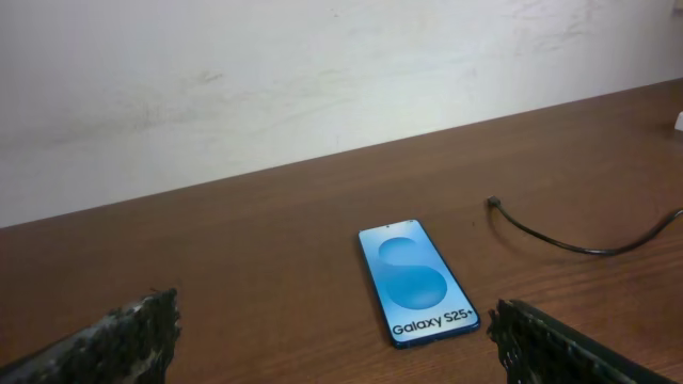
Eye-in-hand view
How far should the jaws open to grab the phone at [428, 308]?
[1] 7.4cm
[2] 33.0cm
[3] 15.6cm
1
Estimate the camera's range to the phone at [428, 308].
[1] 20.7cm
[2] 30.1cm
2
